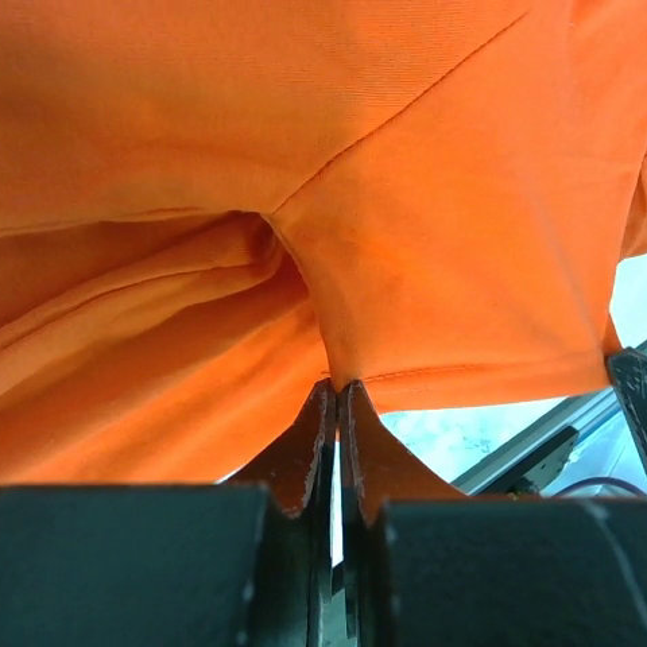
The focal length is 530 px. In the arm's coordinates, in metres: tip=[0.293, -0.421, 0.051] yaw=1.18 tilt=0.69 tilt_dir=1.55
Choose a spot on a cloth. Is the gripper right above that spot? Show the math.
Cloth: pixel (183, 209)
Where the gripper would land: (275, 334)
Gap right in the picture ≈ -0.024 m
Gap up in the picture ≈ 0.052 m
Picture right, in the arm's axes = (cos(yaw), sin(yaw)) = (cos(1.18), sin(1.18)) = (0.381, 0.925)
Picture up, in the arm's axes = (-sin(yaw), cos(yaw)) = (-0.925, 0.381)
Move = gap right * picture right + gap up * picture up = -0.024 * (0.381, 0.925) + 0.052 * (-0.925, 0.381) = (-0.057, -0.002) m
Goal = tip + move = (0.293, -0.421) + (-0.057, -0.002) = (0.236, -0.423) m
Length of the move = sqrt((-0.057)^2 + (-0.002)^2) = 0.057 m
Lined up (within 0.02 m)? 0.057 >= 0.02, so no
